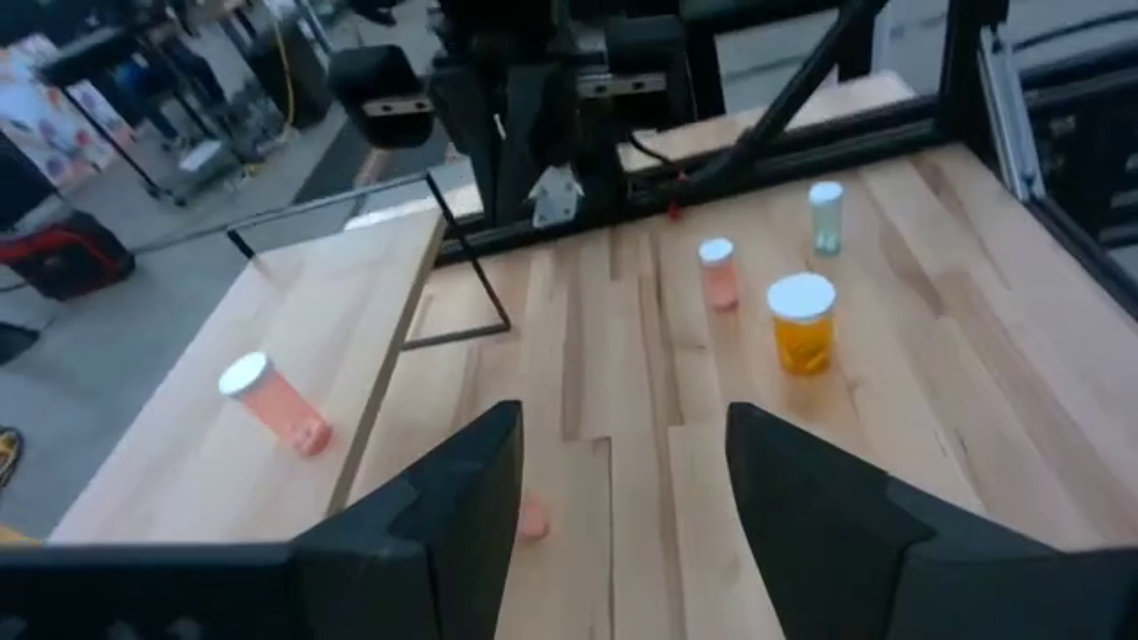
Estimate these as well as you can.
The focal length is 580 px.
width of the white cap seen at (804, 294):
44 millimetres
